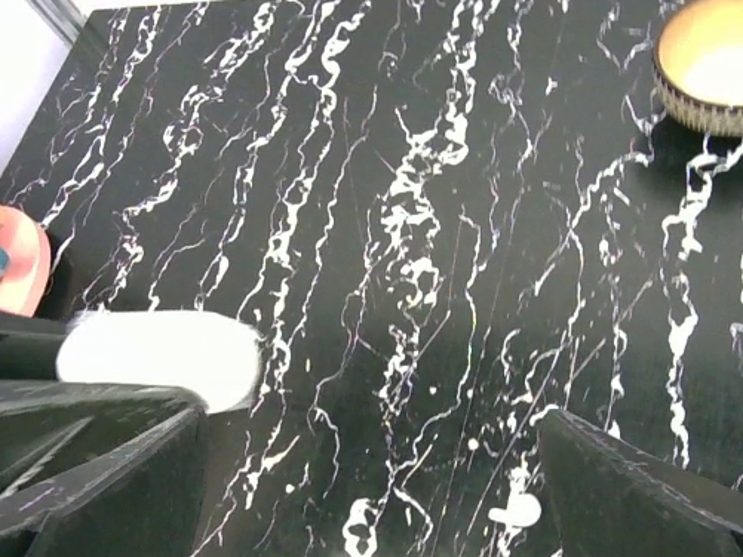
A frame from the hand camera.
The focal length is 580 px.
Which way, and how far, should the hand shift sideways to be centered on the case at (163,357)? 2.8 inches to the left.
Tell me the along-axis distance from the gripper's tips to the case at (163,357). 1.7 inches.
